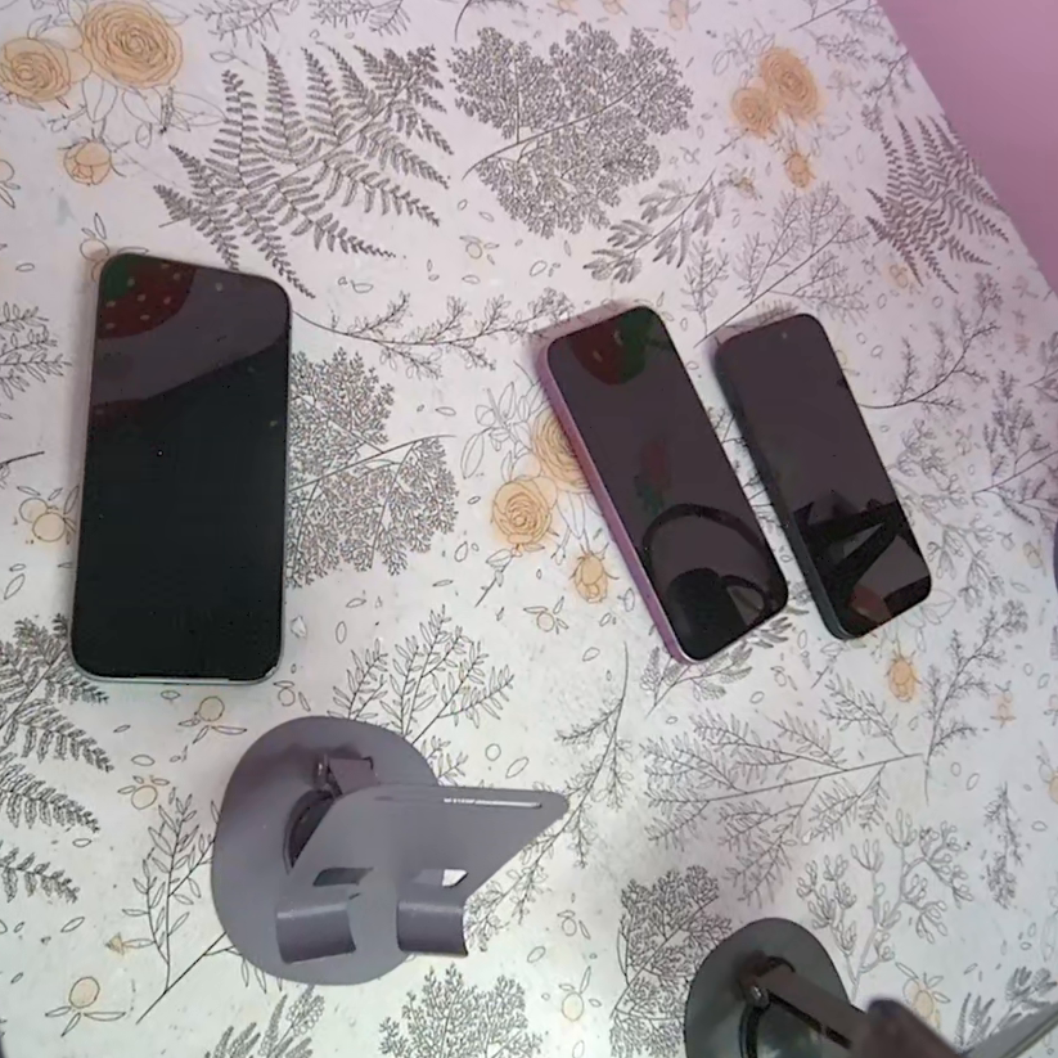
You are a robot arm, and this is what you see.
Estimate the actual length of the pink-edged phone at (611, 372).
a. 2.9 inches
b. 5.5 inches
b.

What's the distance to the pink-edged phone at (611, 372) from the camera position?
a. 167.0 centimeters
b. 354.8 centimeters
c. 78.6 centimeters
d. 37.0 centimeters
d.

